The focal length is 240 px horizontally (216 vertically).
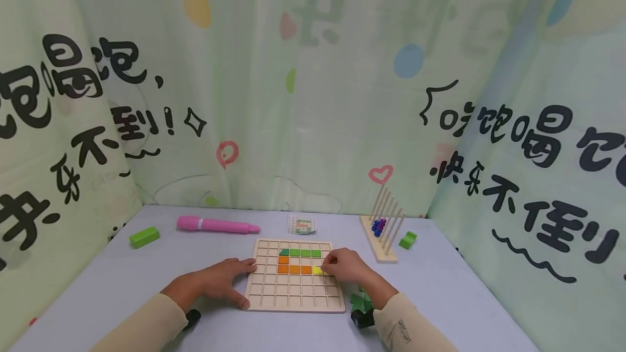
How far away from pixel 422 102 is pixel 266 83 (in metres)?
0.452

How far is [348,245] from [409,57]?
0.595m

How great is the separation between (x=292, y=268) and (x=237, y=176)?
344 millimetres

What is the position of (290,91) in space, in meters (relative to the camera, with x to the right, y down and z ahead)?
(-0.036, -0.245, 0.628)

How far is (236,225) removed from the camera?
2.342ft

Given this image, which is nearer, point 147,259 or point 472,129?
point 147,259

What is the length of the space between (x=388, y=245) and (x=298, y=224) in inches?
10.90

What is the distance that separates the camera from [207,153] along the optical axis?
0.689 metres

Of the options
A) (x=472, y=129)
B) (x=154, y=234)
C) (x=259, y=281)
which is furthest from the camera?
(x=472, y=129)

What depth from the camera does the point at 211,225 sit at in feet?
2.280

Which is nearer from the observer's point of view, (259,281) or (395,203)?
(259,281)

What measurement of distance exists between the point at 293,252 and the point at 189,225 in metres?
0.308

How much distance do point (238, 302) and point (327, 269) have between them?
0.211 meters

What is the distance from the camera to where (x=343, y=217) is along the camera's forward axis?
32.81 inches

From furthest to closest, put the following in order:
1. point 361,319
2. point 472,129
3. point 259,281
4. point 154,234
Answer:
1. point 472,129
2. point 154,234
3. point 259,281
4. point 361,319

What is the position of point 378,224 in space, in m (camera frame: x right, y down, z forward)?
(0.227, 0.168, 0.730)

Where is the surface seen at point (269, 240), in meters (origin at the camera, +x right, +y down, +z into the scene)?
(-0.102, 0.209, 0.692)

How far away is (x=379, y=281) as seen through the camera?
473mm

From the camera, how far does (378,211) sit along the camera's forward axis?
76.4 cm

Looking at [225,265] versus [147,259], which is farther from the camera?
[147,259]

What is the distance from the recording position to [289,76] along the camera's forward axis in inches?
23.92

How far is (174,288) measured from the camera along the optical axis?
42.2 centimetres

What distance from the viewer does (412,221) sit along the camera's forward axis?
868 millimetres
